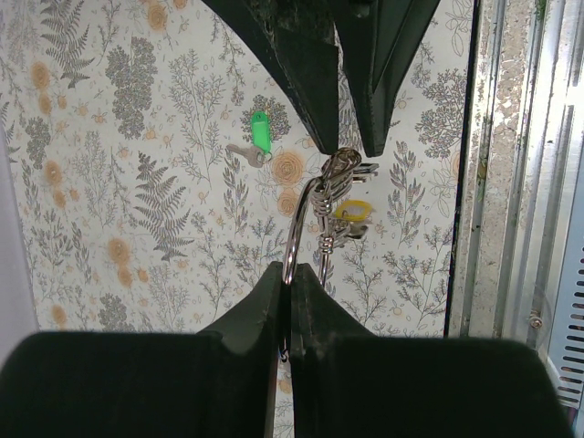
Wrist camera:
Please report the distance between the lens and point (167, 102). I need it in centimeters. Answer: About 45.2 cm
Estimate how far from the lens point (240, 197) is. I need it in centimeters. Answer: About 44.0 cm
How far is point (109, 121) away from point (257, 271), in centimeters? Answer: About 29.9 cm
Tell me how far into the scene point (378, 239) sits, measured from the camera. I need it in centimeters. Answer: About 38.5 cm
Tell me how far into the scene point (257, 271) sits, measured from the camera. I need it in centimeters. Answer: About 45.3 cm
camera to point (109, 121) distance pls
I need it in centimeters. Answer: About 49.6 cm
Let me know the depth of point (87, 89). I need it in centimeters. Answer: About 50.0 cm
what depth is point (496, 40) at
I need it in centimeters. Answer: About 30.8 cm
